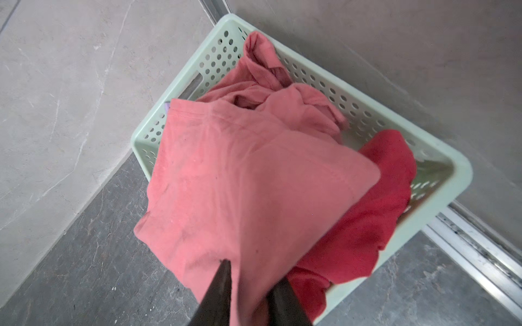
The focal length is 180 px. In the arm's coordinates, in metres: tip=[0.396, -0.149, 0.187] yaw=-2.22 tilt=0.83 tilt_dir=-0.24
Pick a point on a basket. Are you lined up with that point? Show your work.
Basket: at (444, 173)
Where the gripper would land if lowered straight down: (248, 267)
Gap right in the picture ≈ 0.132 m
Gap up in the picture ≈ 0.054 m
Picture right, in the arm's axes = (cos(yaw), sin(yaw)) = (cos(-2.22), sin(-2.22)) = (-0.605, -0.797)
Picture up, in the arm's axes = (-sin(yaw), cos(yaw)) = (0.797, -0.605)
Move = gap right * picture right + gap up * picture up = 0.132 * (-0.605, -0.797) + 0.054 * (0.797, -0.605) = (-0.037, -0.138) m
Goal = tip + move = (0.396, -0.149) + (-0.037, -0.138) = (0.359, -0.287) m
Length of the move = sqrt((-0.037)^2 + (-0.138)^2) = 0.143 m
Lined up (within 0.02 m)? 0.143 >= 0.02, so no
